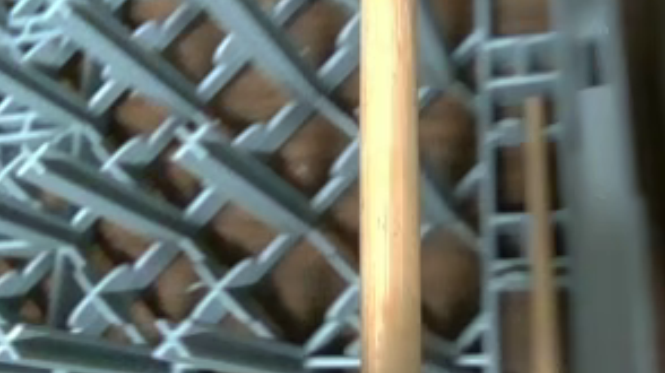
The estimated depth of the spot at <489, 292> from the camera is 23.4 cm.
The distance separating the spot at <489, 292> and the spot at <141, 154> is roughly 15.3 cm.
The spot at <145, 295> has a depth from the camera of 29.2 cm.
